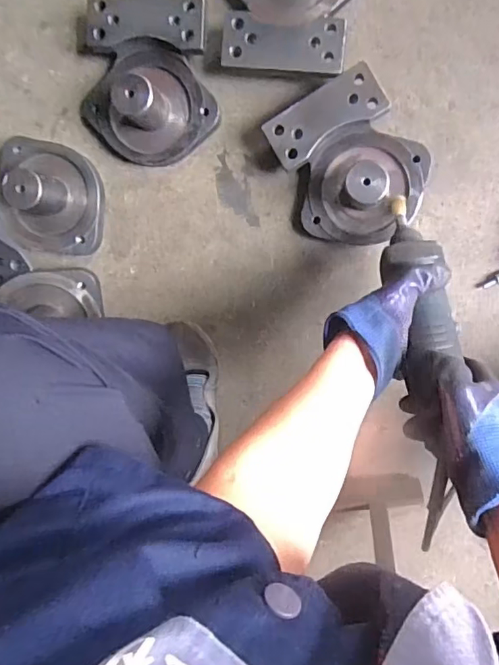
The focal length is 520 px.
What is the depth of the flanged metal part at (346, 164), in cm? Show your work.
Edges: (301, 99), (389, 239)
Real size ~ 20.0 cm
Size in pixels = sqrt((389 - 301)**2 + (239 - 99)**2) = 165 px
Depth = focal length * real size / size in pixels = 520 * 20.0 / 165 = 63.0 cm
